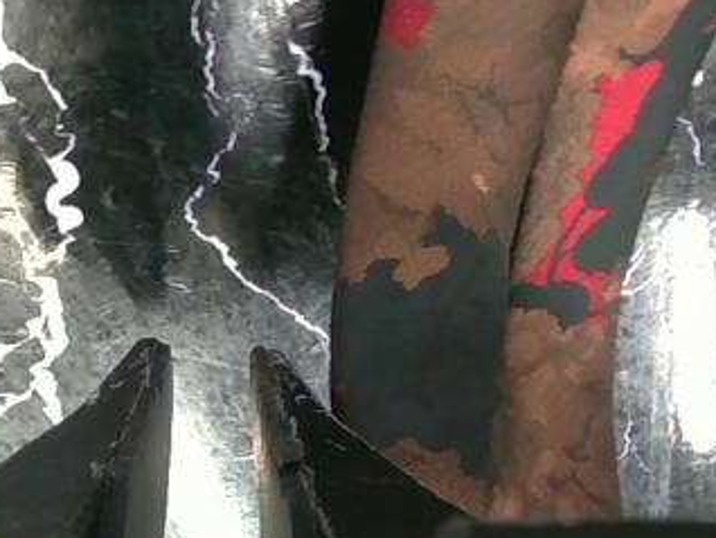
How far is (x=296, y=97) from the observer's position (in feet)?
0.447

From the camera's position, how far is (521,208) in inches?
5.62

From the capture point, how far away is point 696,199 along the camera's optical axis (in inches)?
6.54

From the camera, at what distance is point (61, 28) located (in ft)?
0.397

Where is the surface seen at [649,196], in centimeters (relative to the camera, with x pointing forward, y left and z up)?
(15.2, -4.7, 1.2)

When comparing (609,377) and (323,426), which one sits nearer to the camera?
(323,426)

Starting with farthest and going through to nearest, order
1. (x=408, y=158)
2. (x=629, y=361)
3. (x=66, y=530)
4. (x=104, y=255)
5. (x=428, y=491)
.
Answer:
(x=629, y=361), (x=104, y=255), (x=408, y=158), (x=428, y=491), (x=66, y=530)

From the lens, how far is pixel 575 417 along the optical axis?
0.526 ft

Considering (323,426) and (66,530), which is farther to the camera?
(323,426)

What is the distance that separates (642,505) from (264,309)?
0.363ft

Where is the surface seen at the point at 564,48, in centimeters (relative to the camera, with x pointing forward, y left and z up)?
(12.5, -2.8, 3.0)

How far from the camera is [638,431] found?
20.0 cm

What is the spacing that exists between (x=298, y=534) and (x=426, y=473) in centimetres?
5.4

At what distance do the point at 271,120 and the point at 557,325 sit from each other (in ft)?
0.195

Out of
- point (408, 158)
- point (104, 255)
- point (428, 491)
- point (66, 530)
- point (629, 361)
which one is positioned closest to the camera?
point (66, 530)

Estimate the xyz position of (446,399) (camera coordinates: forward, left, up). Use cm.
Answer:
(13.6, -1.3, -2.0)

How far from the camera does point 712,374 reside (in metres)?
0.194

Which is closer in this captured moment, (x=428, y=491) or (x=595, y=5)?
(x=428, y=491)

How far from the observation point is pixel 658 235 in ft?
0.554

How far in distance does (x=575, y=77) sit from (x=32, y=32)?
3.14 inches

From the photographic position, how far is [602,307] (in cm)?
15.8

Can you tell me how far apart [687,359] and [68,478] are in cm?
14.1

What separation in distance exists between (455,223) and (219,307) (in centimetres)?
5.0
